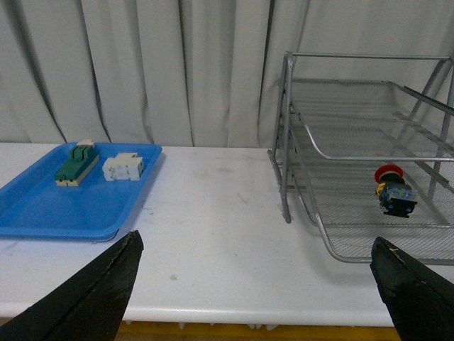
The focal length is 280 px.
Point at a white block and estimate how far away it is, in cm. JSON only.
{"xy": [122, 167], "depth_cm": 59.2}
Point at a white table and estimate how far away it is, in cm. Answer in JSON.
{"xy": [213, 235], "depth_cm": 46.7}
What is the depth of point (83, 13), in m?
0.566
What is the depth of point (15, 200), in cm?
53.7
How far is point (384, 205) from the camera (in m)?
0.371
